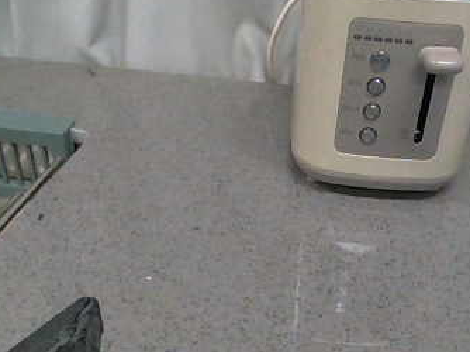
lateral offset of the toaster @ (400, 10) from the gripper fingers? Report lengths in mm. right by 79
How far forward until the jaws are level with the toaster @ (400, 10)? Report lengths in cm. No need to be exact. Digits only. 34
